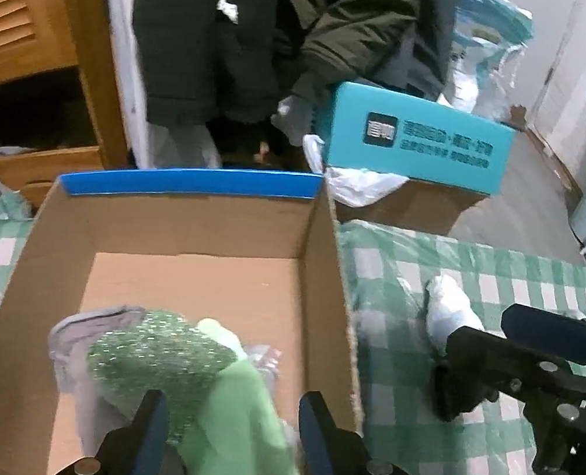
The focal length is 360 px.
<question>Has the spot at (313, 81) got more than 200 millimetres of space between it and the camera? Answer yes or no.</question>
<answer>Yes</answer>
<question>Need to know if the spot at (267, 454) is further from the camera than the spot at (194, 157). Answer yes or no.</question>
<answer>No</answer>
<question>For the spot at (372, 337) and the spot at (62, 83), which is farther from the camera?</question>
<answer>The spot at (62, 83)</answer>
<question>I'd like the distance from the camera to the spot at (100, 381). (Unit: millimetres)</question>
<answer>174 millimetres</answer>
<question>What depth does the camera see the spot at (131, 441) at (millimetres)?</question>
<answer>73 millimetres</answer>
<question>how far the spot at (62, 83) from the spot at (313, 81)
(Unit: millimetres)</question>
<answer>792 millimetres</answer>
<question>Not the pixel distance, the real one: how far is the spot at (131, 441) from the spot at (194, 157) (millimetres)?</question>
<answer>777 millimetres</answer>
